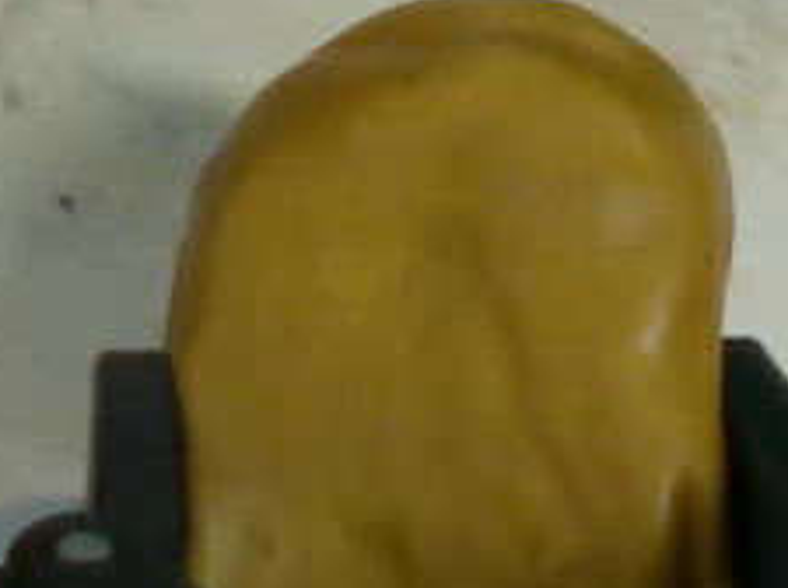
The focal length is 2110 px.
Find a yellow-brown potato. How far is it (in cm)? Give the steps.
Position in the image: (471, 372)
Edge pixels: (181, 392), (720, 384)
Size in the image = √((720 - 181)² + (392 - 384)²) = 539 px
True size ≈ 4.5 cm
Depth = focal length × true size / size in the image = 2110 × 4.5 / 539 = 17.6 cm
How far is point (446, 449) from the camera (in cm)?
17.2
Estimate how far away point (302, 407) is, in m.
0.175
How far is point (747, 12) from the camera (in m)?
0.280
